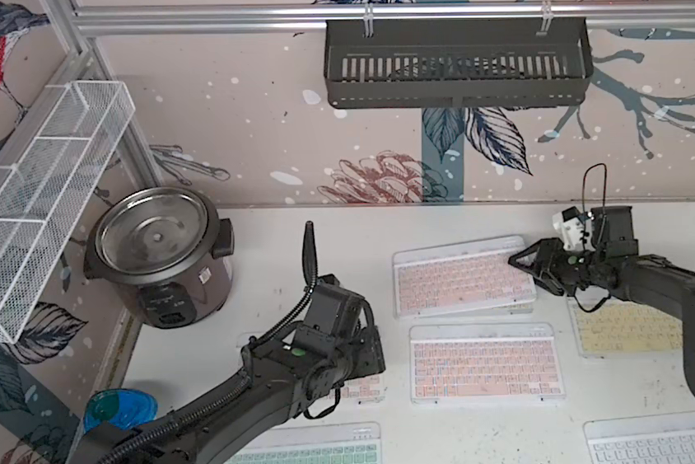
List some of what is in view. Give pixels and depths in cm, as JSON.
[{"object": "blue lidded container", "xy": [126, 406], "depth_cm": 84.8}, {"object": "steel rice cooker pot", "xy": [170, 263], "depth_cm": 91.7}]
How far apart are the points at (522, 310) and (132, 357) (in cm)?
67.7
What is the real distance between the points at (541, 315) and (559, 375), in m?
0.12
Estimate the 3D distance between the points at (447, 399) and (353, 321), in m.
0.30
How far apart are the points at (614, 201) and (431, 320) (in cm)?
50.6
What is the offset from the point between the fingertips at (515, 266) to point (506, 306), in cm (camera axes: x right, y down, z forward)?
-2.0, 7.0, -1.4
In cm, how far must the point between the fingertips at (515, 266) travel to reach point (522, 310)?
7.9
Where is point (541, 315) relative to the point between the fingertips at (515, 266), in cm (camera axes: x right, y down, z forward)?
4.4, 8.6, -0.9
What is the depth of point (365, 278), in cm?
110.8
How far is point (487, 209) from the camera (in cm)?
126.0
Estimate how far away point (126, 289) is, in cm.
97.0
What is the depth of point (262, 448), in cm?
89.5
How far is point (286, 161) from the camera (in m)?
1.20
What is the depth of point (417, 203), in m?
1.28
